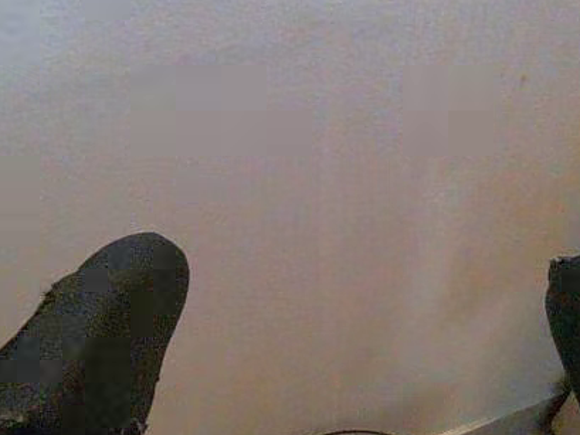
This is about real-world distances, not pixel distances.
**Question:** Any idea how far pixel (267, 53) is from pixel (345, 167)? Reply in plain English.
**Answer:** About 99 mm.

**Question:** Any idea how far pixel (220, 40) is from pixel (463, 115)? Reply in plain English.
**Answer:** About 171 mm.

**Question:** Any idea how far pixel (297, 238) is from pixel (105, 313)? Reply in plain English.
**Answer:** About 313 mm.

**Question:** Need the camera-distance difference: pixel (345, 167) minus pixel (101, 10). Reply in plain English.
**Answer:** 115 mm farther.

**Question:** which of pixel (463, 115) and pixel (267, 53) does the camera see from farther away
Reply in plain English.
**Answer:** That would be pixel (463, 115).

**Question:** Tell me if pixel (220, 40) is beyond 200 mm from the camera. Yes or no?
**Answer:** yes

